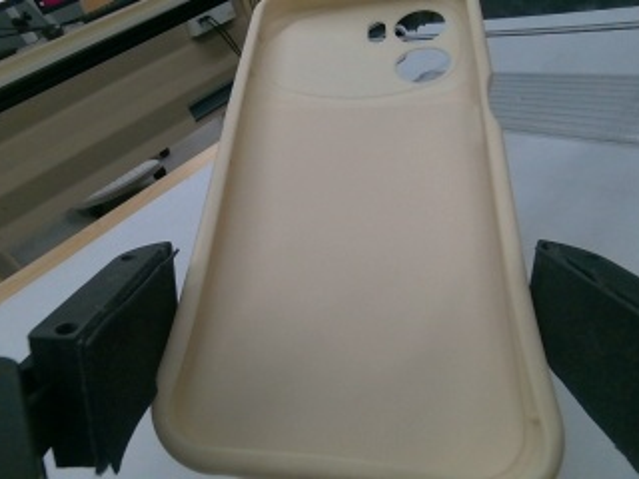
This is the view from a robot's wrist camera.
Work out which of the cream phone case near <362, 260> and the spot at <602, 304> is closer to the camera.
spot at <602, 304>
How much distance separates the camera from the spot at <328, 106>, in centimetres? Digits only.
14.4
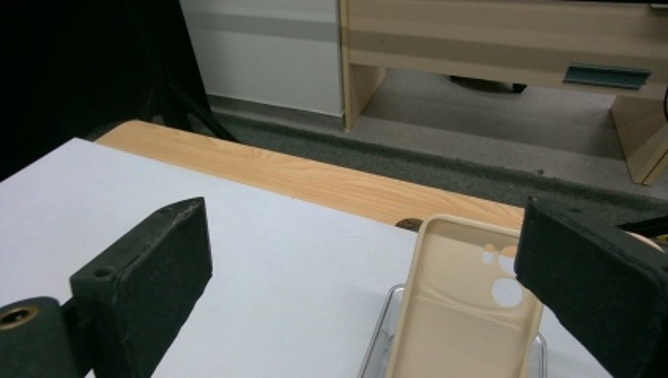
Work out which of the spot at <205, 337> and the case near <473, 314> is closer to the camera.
case near <473, 314>
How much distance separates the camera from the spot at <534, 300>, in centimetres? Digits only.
21.0
